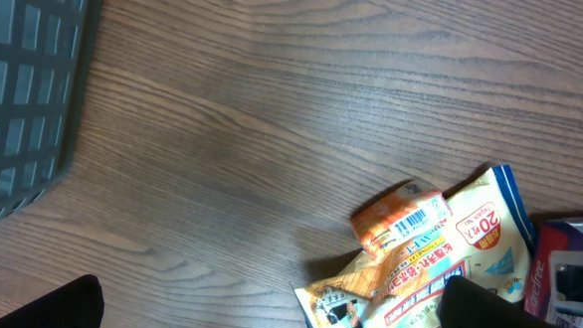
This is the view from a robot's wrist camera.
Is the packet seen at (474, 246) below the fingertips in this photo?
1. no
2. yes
1
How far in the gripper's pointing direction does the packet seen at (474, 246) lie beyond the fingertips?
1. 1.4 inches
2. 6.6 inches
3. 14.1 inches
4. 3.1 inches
2
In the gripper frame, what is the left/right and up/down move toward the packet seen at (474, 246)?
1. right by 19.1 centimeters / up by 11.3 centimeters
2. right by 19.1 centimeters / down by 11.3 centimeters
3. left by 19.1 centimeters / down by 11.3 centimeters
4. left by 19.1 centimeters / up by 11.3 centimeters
2
